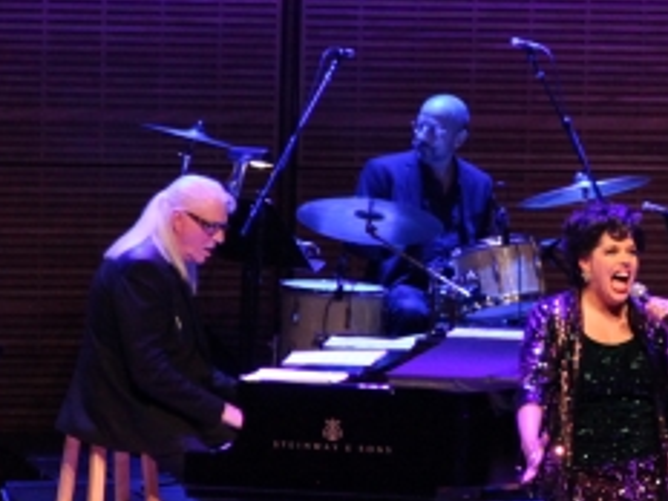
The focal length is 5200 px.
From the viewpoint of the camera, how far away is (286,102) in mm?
19954

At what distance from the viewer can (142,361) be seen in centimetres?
1390

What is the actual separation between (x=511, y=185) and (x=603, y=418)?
806 centimetres

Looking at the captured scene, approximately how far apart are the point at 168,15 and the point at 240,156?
2.26 m

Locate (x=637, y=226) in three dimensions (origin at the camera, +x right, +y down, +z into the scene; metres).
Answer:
(0.72, -0.06, 12.37)

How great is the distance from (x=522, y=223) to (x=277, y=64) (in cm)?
120

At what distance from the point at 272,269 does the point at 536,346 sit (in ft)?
24.8

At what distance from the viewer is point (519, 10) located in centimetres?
2009

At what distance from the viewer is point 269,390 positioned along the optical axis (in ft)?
43.4

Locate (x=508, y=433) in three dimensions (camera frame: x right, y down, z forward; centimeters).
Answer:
(45, 47, 1331)

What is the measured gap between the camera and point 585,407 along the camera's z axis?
39.9 ft

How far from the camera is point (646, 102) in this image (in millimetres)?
20264

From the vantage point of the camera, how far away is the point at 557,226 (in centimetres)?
2039

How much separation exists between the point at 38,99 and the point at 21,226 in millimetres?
486

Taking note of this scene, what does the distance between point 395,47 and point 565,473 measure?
7988 mm

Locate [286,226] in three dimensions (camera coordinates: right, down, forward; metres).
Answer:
(-0.17, -0.09, 19.23)

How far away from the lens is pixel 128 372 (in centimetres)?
1412

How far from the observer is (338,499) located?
1313 centimetres
